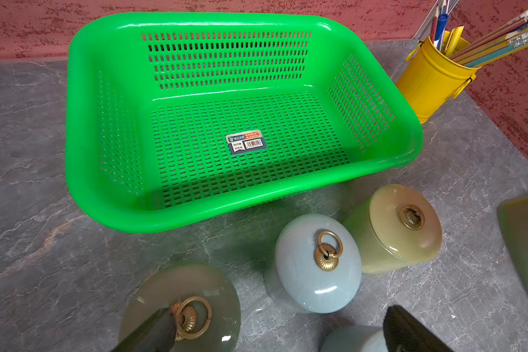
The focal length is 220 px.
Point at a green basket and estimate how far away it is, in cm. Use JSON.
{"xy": [176, 82], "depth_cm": 32.7}
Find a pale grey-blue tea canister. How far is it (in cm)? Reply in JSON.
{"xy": [313, 274], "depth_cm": 17.8}
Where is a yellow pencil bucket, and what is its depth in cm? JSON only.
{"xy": [434, 79], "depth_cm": 36.4}
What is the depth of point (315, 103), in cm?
40.4
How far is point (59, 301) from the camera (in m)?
0.21
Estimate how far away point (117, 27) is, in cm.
25.6
